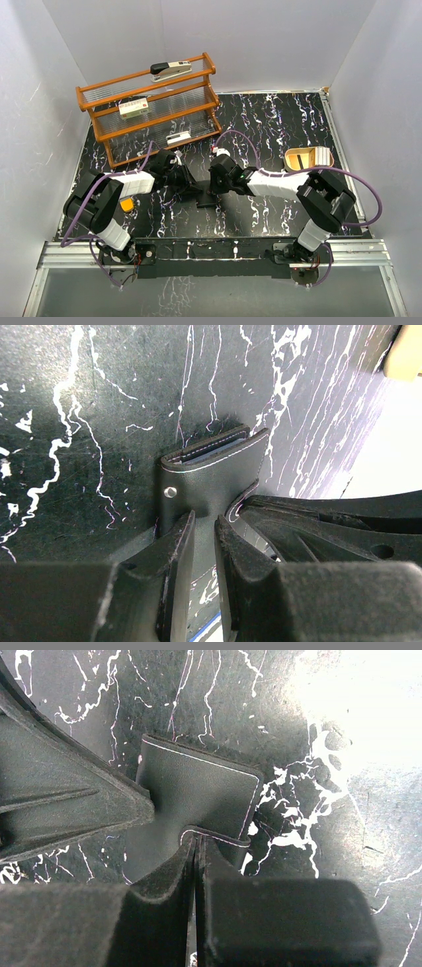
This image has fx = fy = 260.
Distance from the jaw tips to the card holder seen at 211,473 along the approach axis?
9 mm

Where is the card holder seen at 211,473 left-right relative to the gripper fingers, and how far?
right by 4 mm

